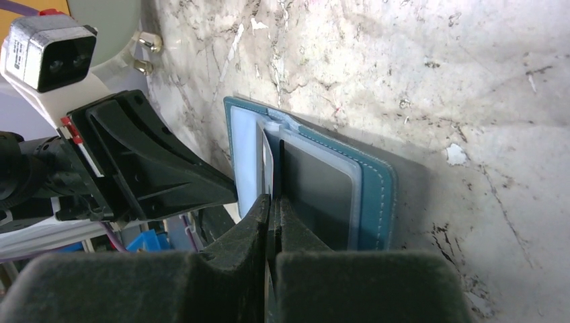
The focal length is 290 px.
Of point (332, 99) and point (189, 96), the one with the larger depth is point (189, 96).
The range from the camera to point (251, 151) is 18.6 cm.
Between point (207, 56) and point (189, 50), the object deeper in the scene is point (189, 50).
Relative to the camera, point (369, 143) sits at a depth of 11.1 cm.
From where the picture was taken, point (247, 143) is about 18.8 cm away.
